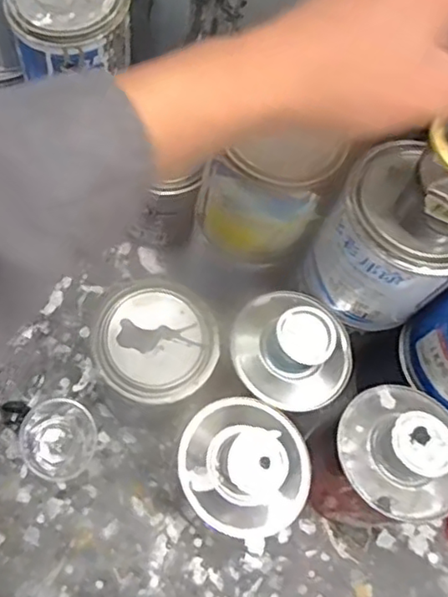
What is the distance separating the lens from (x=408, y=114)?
0.259 meters

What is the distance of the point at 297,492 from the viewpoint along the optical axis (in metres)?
0.491

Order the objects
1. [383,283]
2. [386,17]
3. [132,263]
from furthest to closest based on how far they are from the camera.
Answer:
[132,263], [383,283], [386,17]

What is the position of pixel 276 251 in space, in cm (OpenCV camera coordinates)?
(4.5, -4.5, 55.9)

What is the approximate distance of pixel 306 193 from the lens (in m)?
0.459

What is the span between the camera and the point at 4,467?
0.599 metres

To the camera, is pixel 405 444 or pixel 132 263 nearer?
pixel 405 444

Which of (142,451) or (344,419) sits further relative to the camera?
(142,451)

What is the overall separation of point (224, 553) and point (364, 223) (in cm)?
34.6

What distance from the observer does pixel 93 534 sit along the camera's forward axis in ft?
1.958

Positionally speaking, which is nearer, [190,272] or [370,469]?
[370,469]

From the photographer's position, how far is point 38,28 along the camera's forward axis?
0.472 metres

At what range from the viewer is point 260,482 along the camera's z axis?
465mm

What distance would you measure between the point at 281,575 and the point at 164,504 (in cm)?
12.3

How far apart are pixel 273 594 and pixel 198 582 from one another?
0.069 m

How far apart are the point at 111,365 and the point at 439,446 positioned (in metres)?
0.255

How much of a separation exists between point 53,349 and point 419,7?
1.671 ft

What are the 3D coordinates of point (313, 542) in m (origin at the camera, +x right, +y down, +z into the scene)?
(0.080, 0.226, 0.626)

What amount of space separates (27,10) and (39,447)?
0.416m

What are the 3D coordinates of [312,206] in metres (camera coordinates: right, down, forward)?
(0.066, -0.073, 0.476)

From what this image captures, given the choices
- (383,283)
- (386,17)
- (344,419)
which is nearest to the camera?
(386,17)

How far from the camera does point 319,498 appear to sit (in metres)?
0.629

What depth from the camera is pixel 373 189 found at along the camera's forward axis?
46.2 cm
